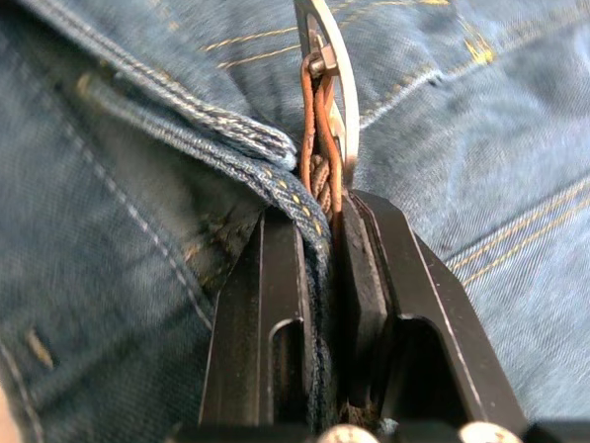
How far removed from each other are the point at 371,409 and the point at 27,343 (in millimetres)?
68

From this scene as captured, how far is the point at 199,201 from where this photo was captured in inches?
3.69

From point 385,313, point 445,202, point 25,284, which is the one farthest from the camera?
point 445,202

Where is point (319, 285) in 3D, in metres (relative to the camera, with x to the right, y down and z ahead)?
(0.004, 0.011, 0.070)

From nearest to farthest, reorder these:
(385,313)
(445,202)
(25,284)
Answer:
(385,313) < (25,284) < (445,202)

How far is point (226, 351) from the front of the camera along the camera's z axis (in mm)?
56

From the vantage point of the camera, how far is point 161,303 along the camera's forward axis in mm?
86

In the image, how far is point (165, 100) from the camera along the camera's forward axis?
3.37 inches

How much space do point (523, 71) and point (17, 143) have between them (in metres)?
0.172

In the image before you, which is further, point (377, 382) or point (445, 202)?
point (445, 202)

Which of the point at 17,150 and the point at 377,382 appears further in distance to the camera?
the point at 17,150

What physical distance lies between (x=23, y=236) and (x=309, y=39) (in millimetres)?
80

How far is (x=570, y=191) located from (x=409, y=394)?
0.104m

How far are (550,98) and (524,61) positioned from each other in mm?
20

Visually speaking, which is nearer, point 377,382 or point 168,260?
point 377,382

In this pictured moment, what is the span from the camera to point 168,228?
92 mm

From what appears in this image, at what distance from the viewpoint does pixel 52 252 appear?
8.4 centimetres

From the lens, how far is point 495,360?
0.183 feet

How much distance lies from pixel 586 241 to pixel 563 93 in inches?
2.47

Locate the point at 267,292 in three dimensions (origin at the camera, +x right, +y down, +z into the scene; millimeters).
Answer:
(-4, 11, 62)

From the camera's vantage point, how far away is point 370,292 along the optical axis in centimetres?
6.2

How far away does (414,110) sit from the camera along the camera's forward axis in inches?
4.75

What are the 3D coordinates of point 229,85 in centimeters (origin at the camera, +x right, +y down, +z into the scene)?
(-1.9, -3.9, 11.0)
